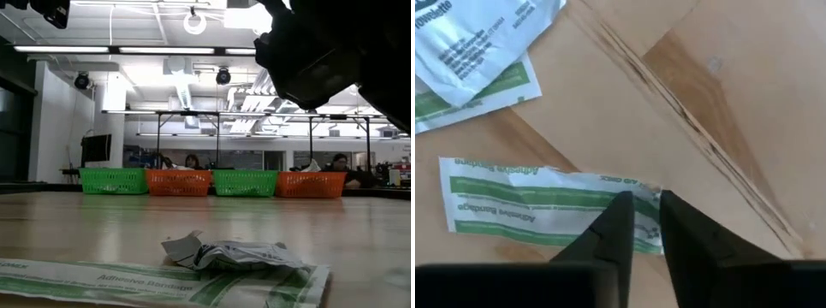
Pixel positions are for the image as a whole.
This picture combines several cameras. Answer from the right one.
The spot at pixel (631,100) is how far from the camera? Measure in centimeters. 9.6 cm.
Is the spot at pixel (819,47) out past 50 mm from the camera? Yep.
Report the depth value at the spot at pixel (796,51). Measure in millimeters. 88 mm.
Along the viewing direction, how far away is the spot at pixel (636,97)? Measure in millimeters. 96 mm.
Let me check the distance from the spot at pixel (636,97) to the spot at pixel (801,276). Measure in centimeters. 7.2 cm.
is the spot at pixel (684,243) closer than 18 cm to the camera Yep.
